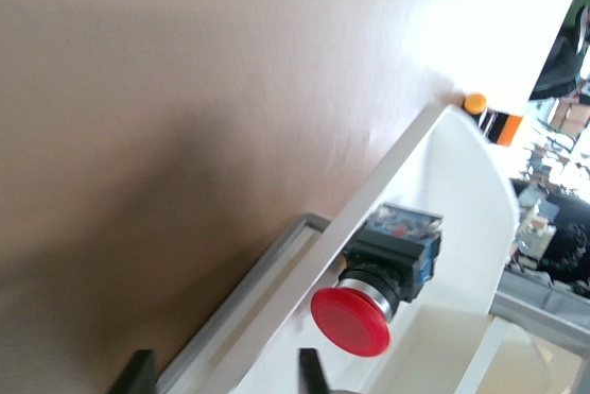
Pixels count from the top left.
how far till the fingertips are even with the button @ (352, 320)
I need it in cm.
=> To be level with the button @ (352, 320), the gripper must still advance 3 cm.
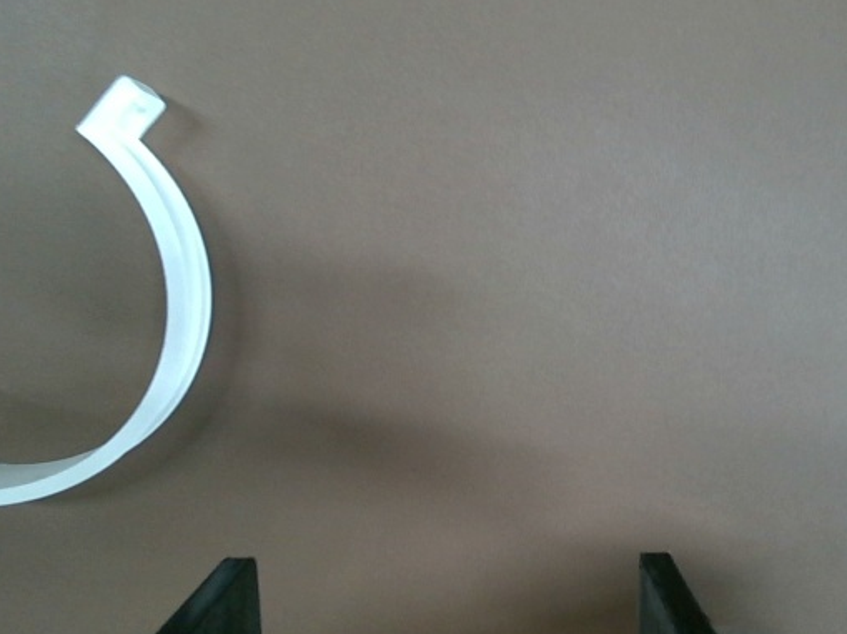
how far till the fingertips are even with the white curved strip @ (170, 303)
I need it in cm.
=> To be level with the white curved strip @ (170, 303), the gripper must still advance 8 cm.
